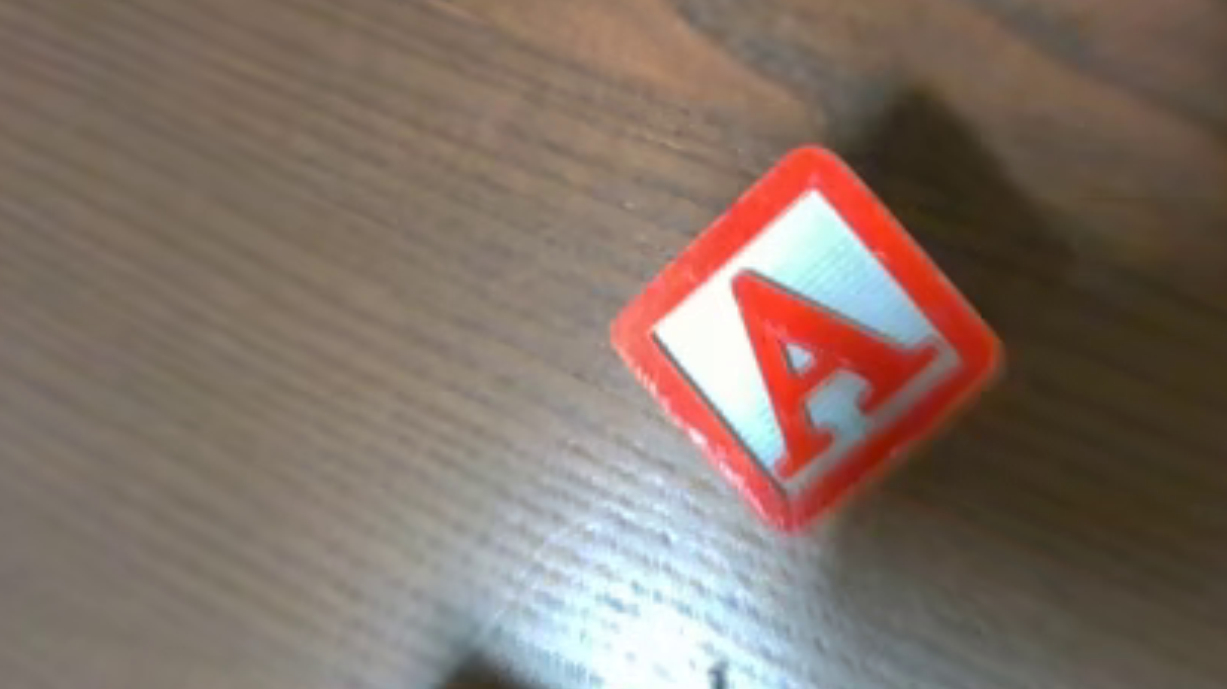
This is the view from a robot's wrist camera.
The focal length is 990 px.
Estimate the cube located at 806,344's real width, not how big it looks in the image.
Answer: Approximately 3.0 centimeters.
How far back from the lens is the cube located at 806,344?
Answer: Approximately 10.1 centimeters.
